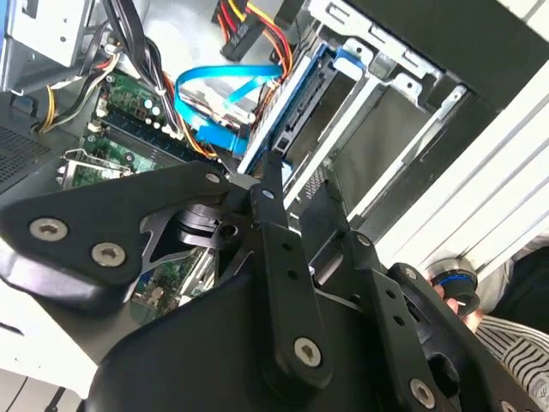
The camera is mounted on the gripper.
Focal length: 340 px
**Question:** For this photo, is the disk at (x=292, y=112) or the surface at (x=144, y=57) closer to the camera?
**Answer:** the disk at (x=292, y=112)

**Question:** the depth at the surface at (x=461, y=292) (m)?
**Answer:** 0.430m

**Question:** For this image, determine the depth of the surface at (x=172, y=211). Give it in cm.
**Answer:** 9.1cm

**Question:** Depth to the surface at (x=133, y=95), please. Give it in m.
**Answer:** 0.341m

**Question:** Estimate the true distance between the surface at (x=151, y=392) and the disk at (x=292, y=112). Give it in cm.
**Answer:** 18.5cm

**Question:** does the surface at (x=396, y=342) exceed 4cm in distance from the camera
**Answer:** yes

